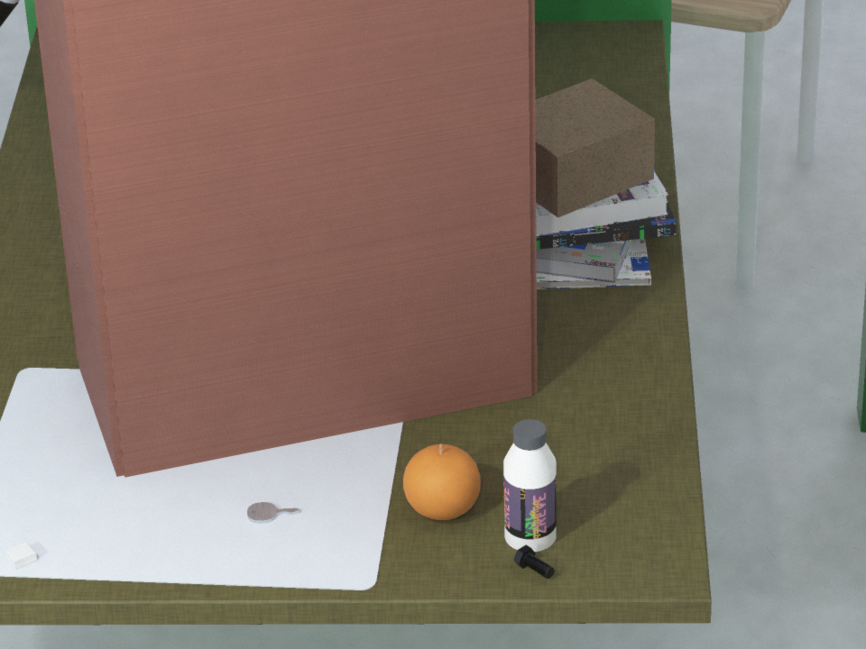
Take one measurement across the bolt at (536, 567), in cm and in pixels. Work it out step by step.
True size: about 3.9 cm
Edges: (517, 550), (548, 578)
Size in the image = sqrt((548 - 517)^2 + (578 - 550)^2) = 42 px
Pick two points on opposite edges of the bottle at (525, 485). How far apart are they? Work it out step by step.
True size: about 4.7 cm
Edges: (504, 485), (556, 485)
Size in the image = 556 - 504 = 52 px
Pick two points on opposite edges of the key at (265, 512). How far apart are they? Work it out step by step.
True size: about 4.9 cm
Edges: (247, 512), (299, 512)
Size in the image = 299 - 247 = 52 px
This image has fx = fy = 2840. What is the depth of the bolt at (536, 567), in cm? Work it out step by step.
Depth = focal length * true size / size in the image = 2840 * 3.9 / 42 = 263.7 cm
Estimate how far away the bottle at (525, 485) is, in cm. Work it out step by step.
Depth = focal length * true size / size in the image = 2840 * 4.7 / 52 = 256.7 cm
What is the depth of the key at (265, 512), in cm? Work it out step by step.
Depth = focal length * true size / size in the image = 2840 * 4.9 / 52 = 267.6 cm
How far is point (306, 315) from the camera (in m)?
2.70
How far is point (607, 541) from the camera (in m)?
2.64
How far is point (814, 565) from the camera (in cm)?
368.0
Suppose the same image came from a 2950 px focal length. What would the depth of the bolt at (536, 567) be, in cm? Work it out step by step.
Depth = focal length * true size / size in the image = 2950 * 3.9 / 42 = 273.9 cm
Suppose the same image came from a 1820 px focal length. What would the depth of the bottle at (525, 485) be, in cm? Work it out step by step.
Depth = focal length * true size / size in the image = 1820 * 4.7 / 52 = 164.5 cm
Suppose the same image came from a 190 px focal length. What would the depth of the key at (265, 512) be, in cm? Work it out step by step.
Depth = focal length * true size / size in the image = 190 * 4.9 / 52 = 17.9 cm
